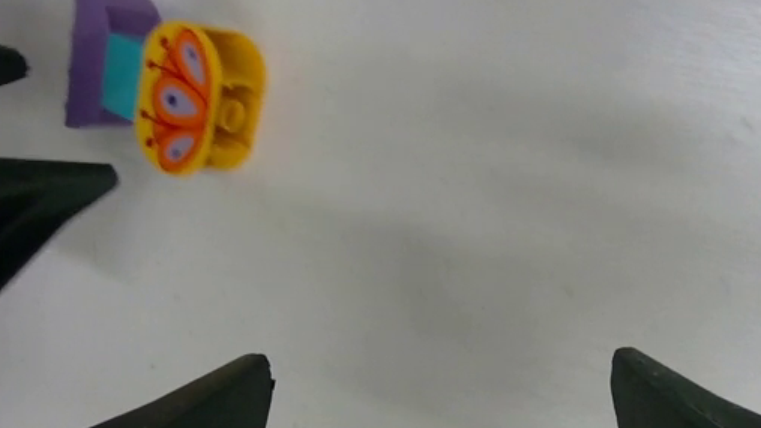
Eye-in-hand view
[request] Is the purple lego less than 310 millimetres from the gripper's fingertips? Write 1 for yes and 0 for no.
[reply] 1
